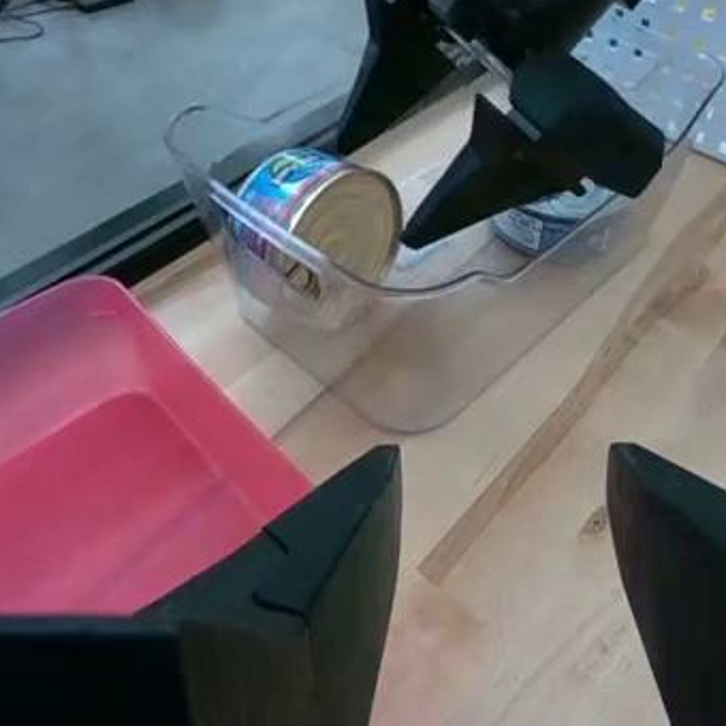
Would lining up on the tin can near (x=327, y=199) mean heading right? no
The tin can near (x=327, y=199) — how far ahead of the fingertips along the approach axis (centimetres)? roughly 17.3 centimetres
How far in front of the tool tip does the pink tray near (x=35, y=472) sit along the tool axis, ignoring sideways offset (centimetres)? roughly 17.3 centimetres
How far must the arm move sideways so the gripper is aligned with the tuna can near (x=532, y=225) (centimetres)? right: 3.8 centimetres
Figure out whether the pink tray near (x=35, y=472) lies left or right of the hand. left
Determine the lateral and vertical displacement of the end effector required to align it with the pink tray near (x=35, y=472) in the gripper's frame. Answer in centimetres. left: 19.5 centimetres, then down: 10.2 centimetres
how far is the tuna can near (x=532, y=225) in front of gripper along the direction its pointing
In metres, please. roughly 0.296 metres
